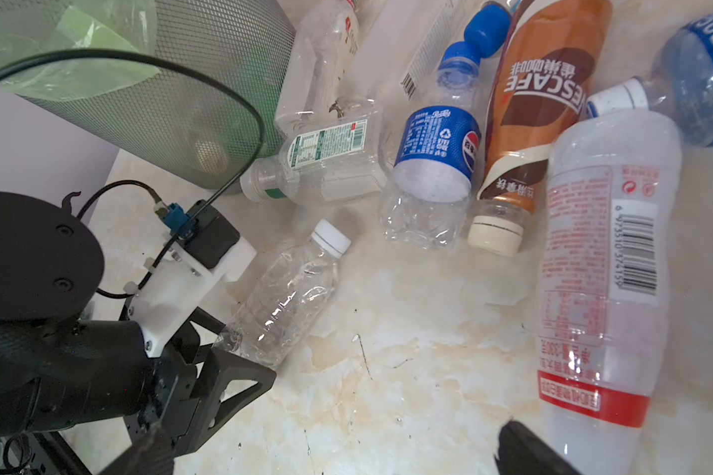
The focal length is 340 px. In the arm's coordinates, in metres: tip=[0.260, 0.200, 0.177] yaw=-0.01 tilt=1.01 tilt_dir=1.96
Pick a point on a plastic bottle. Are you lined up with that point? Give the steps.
Plastic bottle: pixel (616, 157)
Spot straight below the gripper: (458, 425)
Offset right in the image ~ 0.109 m
Offset up in the image ~ 0.116 m
Image right, in the arm's axes = (cos(yaw), sin(yaw)) = (cos(-0.01), sin(-0.01)) = (1.000, -0.010)
Image up, in the arm's axes = (-sin(yaw), cos(yaw)) = (0.010, 1.000)
Move = offset right * image right + offset up * image up = 0.109 * (1.000, -0.010) + 0.116 * (0.010, 1.000) = (0.110, 0.115) m
New position = tip + move = (0.260, 0.200) + (0.110, 0.115) = (0.370, 0.315) m
Length of the move = sqrt(0.110**2 + 0.115**2) = 0.159 m
Lined up (within 0.02 m)? 0.159 >= 0.02, so no
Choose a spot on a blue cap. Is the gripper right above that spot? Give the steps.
Blue cap: pixel (485, 32)
Spot straight below the gripper: (458, 425)
Offset right in the image ~ 0.070 m
Offset up in the image ~ 0.253 m
Image right, in the arm's axes = (cos(yaw), sin(yaw)) = (cos(-0.01), sin(-0.01)) = (1.000, -0.010)
Image up, in the arm's axes = (-sin(yaw), cos(yaw)) = (0.010, 1.000)
Move = offset right * image right + offset up * image up = 0.070 * (1.000, -0.010) + 0.253 * (0.010, 1.000) = (0.073, 0.252) m
New position = tip + move = (0.260, 0.200) + (0.073, 0.252) = (0.333, 0.452) m
Length of the move = sqrt(0.073**2 + 0.252**2) = 0.262 m
Lined up (within 0.02 m)? 0.262 >= 0.02, so no
